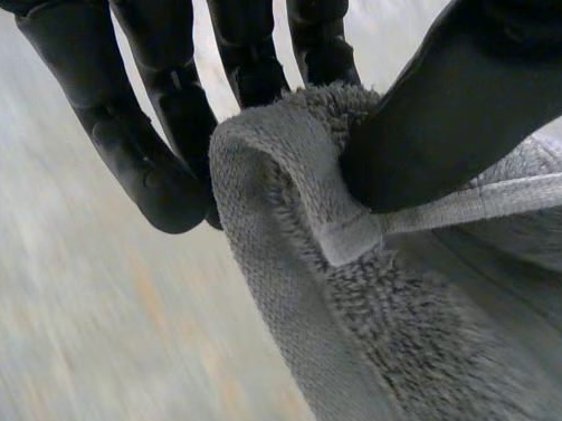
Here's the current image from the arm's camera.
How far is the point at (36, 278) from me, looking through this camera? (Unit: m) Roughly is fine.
The camera is 0.59 metres from the point at (36, 278).
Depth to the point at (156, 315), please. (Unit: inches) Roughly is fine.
It's 22 inches away.
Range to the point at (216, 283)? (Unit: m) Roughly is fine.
The depth is 0.57 metres.
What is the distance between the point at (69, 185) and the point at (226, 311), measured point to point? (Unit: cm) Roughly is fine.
Roughly 29 centimetres in a straight line.
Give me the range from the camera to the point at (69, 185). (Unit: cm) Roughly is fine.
63 centimetres, roughly.
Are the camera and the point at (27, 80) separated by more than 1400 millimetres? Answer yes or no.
No.
